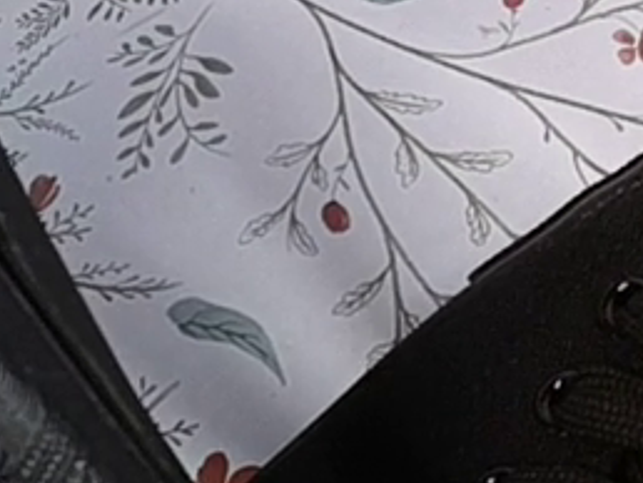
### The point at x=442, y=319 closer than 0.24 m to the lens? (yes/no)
yes

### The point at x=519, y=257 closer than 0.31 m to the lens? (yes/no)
yes

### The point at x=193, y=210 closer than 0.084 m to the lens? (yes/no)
no

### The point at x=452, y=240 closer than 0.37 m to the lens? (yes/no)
yes

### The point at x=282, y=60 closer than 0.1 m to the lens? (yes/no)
no

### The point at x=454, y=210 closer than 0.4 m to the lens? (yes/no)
yes

